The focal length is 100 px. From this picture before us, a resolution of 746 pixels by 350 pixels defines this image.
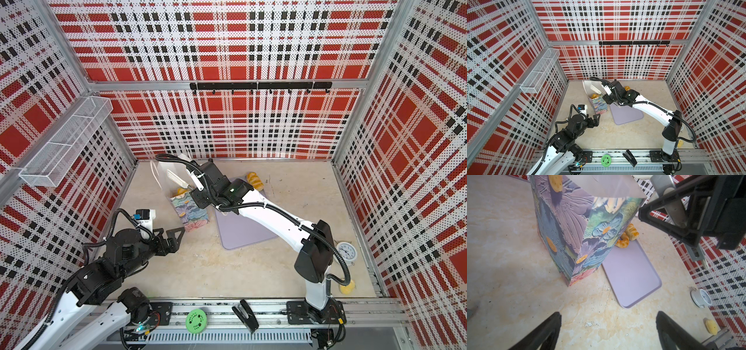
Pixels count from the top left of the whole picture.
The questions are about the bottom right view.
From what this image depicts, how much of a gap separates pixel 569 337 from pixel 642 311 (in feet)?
0.835

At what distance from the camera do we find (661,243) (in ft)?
2.219

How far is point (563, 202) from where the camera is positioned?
12.1cm

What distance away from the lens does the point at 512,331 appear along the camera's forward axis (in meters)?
0.211

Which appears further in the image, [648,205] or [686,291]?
[686,291]

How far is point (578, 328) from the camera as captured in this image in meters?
0.262

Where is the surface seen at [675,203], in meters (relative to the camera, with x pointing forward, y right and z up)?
(0.122, 0.083, 0.067)

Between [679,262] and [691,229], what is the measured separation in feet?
2.170

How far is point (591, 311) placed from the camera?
0.296m

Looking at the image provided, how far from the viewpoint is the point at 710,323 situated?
1.526 feet

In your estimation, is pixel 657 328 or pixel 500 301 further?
pixel 500 301

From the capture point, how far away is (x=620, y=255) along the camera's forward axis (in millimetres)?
451

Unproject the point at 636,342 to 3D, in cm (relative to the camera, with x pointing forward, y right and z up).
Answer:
(30.7, 8.8, -23.7)

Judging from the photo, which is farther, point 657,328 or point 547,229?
point 547,229

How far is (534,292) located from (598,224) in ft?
0.834

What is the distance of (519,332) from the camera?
21.5 centimetres

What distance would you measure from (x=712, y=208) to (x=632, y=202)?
0.086 meters

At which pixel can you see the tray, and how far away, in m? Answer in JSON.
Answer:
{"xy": [632, 273], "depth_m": 0.430}
